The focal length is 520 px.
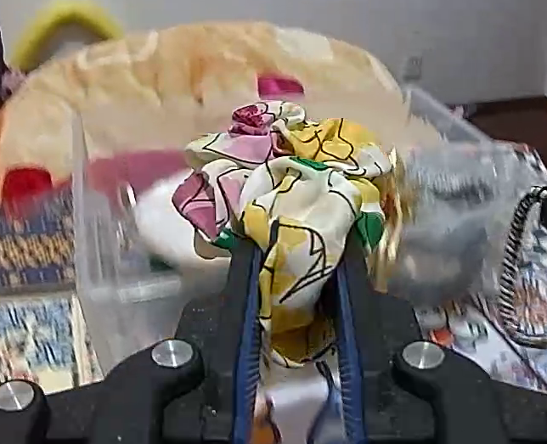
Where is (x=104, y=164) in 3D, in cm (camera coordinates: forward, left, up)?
(33.6, 11.4, 3.6)

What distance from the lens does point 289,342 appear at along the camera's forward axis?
11.7cm

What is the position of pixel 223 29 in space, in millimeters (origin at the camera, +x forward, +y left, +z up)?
(900, 93, 347)

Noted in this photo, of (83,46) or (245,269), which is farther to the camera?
(83,46)

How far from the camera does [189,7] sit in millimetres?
1552

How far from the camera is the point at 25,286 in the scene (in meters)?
0.298

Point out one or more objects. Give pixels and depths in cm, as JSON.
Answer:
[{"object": "floral fabric scrunchie", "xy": [292, 195], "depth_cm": 11.8}]

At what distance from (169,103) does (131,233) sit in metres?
0.483

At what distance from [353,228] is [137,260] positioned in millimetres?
226

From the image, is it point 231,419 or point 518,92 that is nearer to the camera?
point 231,419

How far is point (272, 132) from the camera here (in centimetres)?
14.3

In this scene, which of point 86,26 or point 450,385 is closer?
point 450,385

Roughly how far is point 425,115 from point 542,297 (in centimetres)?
15.9

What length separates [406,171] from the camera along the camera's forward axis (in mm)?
301

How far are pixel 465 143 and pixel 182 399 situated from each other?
0.300m

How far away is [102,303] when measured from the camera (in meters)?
0.200

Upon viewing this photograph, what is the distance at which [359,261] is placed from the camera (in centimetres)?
11.0

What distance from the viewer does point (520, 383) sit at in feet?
0.824
